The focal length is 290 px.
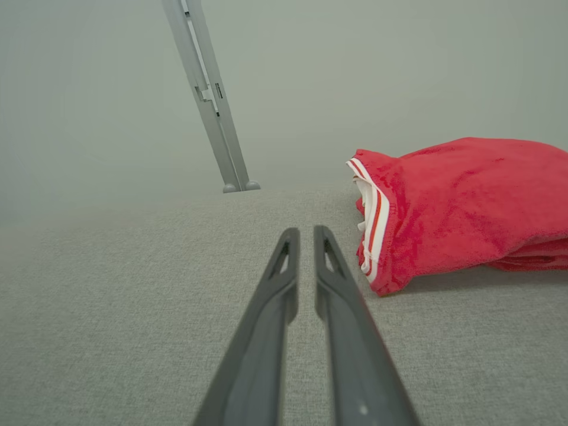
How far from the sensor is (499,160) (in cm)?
25.3

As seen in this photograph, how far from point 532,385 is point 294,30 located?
0.697 metres

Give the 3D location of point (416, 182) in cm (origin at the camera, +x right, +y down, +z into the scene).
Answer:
(12.2, -2.8, 26.2)

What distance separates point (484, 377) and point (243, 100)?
0.701 meters

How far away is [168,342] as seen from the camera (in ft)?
0.807

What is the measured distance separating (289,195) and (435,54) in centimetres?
49.9

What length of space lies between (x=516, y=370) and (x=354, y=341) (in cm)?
18.9

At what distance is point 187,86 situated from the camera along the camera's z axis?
719 millimetres

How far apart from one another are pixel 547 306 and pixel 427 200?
117 mm

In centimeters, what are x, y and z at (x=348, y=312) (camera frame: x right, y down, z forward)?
(1.6, 2.4, 6.9)

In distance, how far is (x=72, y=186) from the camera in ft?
2.956

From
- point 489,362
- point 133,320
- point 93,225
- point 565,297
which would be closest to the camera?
point 489,362

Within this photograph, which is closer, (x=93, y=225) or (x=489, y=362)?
(x=489, y=362)

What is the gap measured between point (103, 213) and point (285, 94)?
18.33 inches

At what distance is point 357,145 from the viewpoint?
0.748 m

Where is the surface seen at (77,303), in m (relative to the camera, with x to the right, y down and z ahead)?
(-0.215, 0.095, 0.309)

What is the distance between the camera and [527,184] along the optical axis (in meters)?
0.223

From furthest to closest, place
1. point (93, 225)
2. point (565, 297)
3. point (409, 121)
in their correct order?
1. point (409, 121)
2. point (93, 225)
3. point (565, 297)

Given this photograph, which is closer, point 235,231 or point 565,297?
point 565,297

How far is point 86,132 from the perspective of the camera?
0.805 meters

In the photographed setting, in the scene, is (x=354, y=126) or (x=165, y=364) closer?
(x=165, y=364)

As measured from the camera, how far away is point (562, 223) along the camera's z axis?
0.191m

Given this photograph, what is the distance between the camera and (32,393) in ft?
0.761
